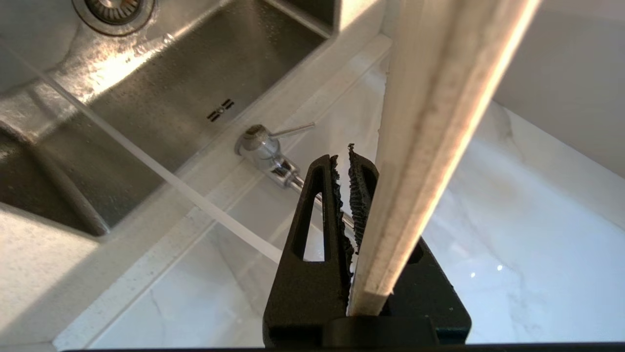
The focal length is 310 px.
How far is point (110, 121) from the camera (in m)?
0.508
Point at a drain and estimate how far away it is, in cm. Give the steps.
Position in the image: (115, 17)
Endpoints: (80, 17), (149, 17)
Span in the image = 149 − 80 = 69 px
Real span ≈ 9.9 cm
Distance from the camera = focal length × real span ÷ span in the image = 310 × 9.9 ÷ 69 = 44.5 cm
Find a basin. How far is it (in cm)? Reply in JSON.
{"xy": [170, 78], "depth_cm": 54.8}
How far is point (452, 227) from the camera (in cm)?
57.0
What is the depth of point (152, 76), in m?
0.548
